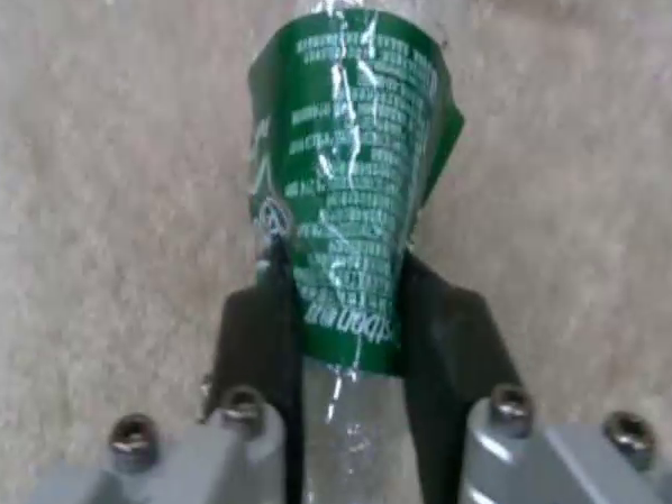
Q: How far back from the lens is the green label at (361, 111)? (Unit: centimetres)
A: About 11.9 centimetres.
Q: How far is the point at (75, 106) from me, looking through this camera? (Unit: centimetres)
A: About 20.6 centimetres.
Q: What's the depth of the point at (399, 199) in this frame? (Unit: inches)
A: About 4.8 inches.
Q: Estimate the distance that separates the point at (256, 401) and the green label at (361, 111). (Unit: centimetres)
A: About 5.5 centimetres.
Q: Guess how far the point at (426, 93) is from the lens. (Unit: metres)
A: About 0.126 metres.
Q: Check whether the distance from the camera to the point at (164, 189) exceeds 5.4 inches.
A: Yes.
